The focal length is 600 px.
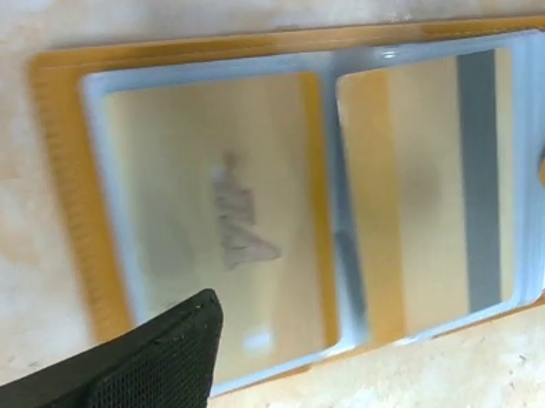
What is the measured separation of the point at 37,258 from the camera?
0.561 feet

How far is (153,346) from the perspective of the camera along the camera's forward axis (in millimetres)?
113

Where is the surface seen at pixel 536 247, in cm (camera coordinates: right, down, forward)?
(9.1, 1.5, 19.4)

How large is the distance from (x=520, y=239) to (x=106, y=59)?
0.136m

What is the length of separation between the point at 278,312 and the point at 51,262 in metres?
0.062

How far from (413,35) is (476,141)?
37mm

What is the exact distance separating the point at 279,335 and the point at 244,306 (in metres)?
0.015

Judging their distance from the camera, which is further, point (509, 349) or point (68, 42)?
point (509, 349)

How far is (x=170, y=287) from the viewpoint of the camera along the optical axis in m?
0.173

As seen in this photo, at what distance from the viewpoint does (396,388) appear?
0.682 ft

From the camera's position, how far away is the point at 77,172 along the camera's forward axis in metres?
0.165

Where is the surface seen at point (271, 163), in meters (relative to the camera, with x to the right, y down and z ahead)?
(0.000, -0.011, 0.167)

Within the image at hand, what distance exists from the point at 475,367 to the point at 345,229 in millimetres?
85

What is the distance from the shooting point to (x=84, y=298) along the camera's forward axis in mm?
176

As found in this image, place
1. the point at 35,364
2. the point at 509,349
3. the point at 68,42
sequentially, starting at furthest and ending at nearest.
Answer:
1. the point at 509,349
2. the point at 35,364
3. the point at 68,42

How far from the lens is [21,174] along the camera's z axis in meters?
0.164

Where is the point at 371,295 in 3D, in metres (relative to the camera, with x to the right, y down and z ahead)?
(0.031, 0.029, 0.185)

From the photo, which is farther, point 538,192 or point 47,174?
point 538,192

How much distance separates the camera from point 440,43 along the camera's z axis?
16.5cm

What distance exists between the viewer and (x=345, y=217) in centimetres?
17.5

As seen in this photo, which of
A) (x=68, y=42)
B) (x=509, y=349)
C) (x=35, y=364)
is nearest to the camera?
(x=68, y=42)

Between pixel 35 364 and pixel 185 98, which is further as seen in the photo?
pixel 35 364

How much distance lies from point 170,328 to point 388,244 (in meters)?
0.081
